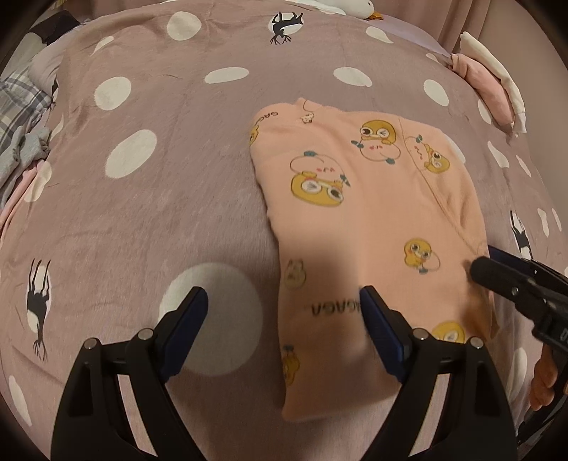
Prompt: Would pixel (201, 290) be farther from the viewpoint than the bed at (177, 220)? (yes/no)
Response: No.

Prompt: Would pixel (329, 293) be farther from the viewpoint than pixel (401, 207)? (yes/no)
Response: No.

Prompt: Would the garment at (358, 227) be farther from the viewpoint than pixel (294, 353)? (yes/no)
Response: Yes.

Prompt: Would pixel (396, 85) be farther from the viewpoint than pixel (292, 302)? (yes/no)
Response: Yes.

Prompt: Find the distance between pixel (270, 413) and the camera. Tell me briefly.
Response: 93 millimeters.

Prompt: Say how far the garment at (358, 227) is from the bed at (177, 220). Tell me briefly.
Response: roughly 124 millimeters

